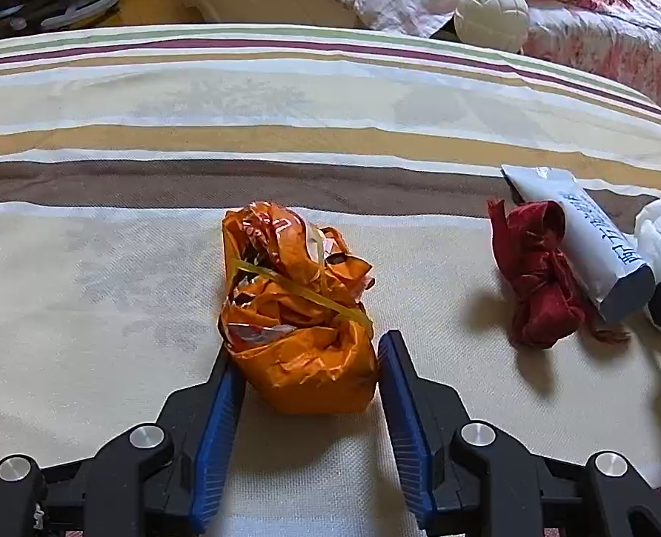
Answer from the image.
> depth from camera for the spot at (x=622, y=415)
5.2 inches
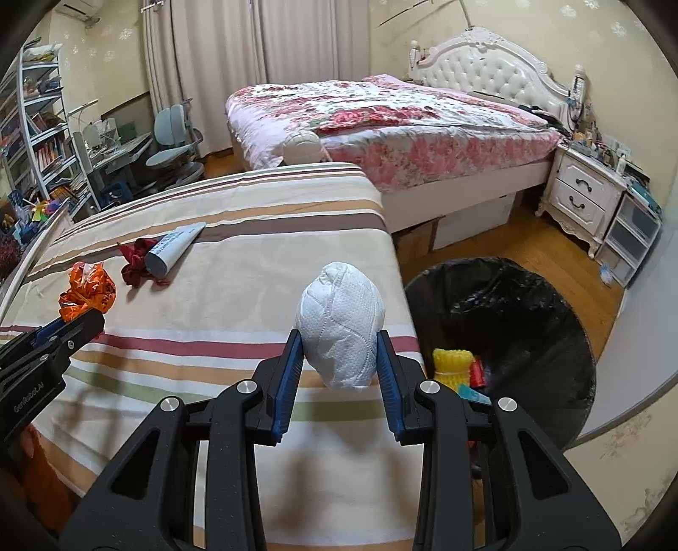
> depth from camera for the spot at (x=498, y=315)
12.2 inches
